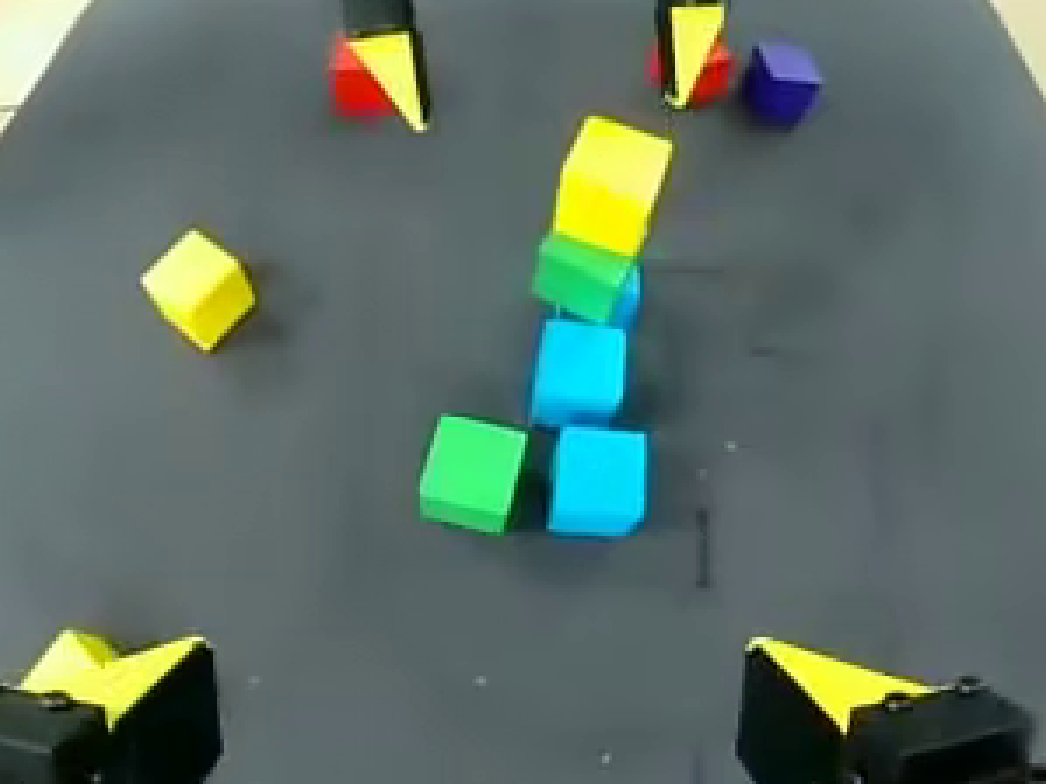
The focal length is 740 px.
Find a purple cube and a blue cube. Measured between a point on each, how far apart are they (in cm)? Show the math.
Purple cube: pixel (781, 75), depth ~ 34.1 cm
Blue cube: pixel (596, 460), depth ~ 24.8 cm
Gap in the image plane ~ 21.9 cm
Depth gap = 34.1 - 24.8 = 9.3 cm
Distance = sqrt(gap in the image plane**2 + depth gap**2) = sqrt(21.9**2 + 9.3**2) = 23.8 cm
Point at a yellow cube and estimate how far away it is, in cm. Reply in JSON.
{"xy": [197, 285], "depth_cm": 26.6}
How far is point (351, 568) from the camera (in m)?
0.256
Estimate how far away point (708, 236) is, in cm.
32.8
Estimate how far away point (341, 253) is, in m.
0.312
